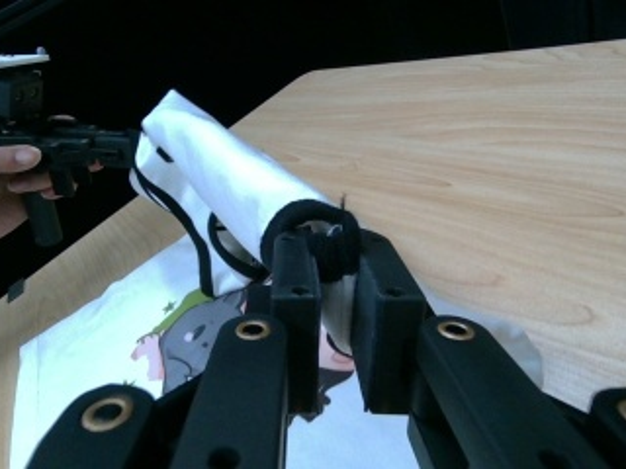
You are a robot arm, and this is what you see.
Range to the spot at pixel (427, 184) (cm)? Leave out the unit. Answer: 30.1
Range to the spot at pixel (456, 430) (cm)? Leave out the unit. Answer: 5.7
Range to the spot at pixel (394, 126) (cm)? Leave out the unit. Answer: 39.3
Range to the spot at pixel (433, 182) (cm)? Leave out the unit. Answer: 29.9
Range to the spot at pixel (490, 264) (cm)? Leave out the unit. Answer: 22.3
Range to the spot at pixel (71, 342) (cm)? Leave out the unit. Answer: 34.2
